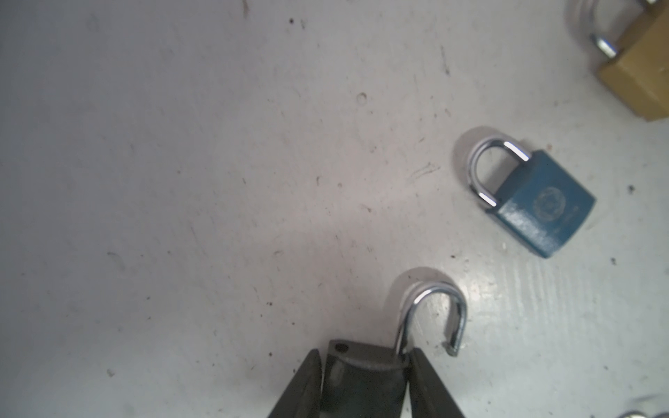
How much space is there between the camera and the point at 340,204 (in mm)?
86

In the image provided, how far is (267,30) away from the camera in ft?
0.256

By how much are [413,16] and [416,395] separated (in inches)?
4.54

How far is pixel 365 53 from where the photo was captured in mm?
78

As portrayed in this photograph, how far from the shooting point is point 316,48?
7.8cm

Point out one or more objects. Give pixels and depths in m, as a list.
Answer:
- blue padlock [536, 206]: 0.076 m

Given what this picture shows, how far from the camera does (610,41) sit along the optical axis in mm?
74

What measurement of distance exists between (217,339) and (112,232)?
5.6 centimetres

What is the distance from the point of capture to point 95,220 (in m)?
0.090

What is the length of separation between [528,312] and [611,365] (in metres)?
0.041

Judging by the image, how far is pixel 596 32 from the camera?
7.4 cm

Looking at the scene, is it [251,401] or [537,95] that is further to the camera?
[251,401]

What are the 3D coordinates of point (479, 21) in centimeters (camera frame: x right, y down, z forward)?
(3.8, -6.3, 7.5)

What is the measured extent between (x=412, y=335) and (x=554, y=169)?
0.239ft

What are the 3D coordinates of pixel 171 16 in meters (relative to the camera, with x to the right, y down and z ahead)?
(-0.064, -0.067, 0.078)

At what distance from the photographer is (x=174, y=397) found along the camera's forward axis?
0.101 meters
